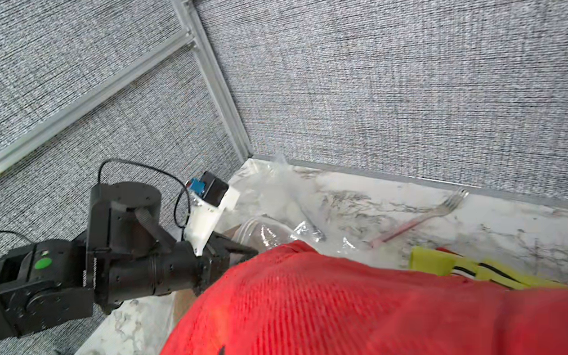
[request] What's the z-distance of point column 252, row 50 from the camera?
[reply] 79.1 centimetres
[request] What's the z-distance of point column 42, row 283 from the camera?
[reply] 26.4 centimetres
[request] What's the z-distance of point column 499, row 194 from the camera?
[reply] 62.3 centimetres
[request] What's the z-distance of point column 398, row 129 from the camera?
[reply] 68.0 centimetres
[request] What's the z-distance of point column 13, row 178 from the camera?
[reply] 56.0 centimetres
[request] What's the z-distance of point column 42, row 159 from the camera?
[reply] 59.7 centimetres
